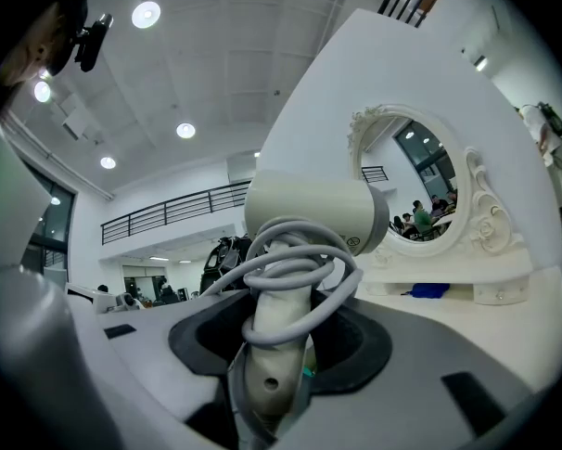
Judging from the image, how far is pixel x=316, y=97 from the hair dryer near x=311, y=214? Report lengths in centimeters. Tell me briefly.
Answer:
Around 115.5 centimetres, point to point.
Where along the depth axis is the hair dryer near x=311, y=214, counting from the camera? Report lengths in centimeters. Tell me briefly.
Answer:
11.0 centimetres from the camera.
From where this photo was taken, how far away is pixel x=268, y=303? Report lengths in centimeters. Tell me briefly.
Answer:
Depth: 8.9 centimetres.
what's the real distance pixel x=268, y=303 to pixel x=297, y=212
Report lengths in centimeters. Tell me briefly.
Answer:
Somewhere around 7.1 centimetres.
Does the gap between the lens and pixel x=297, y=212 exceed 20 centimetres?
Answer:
no
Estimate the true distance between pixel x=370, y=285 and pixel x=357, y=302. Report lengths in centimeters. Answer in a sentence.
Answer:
My estimate is 70.6 centimetres.
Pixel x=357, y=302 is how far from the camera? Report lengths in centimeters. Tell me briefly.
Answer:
Somewhere near 7.4 centimetres.
